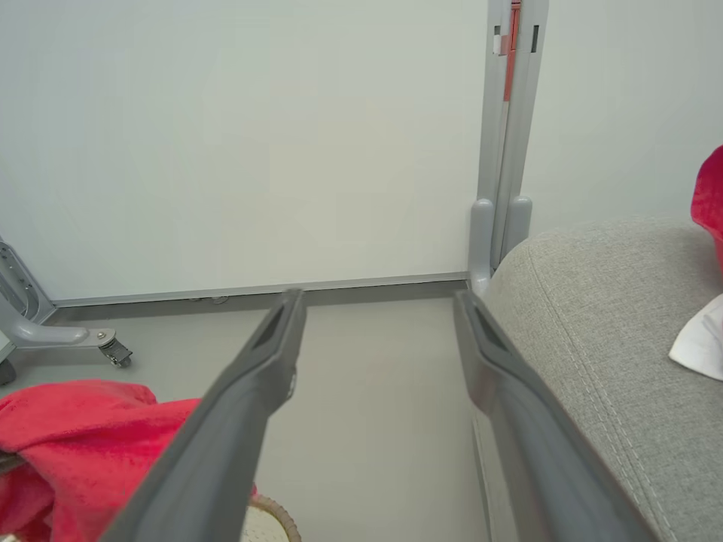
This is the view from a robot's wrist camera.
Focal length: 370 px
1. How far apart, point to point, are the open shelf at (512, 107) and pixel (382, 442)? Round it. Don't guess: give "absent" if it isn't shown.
absent
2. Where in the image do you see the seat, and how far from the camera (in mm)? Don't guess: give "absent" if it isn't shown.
(599, 339), 243 mm
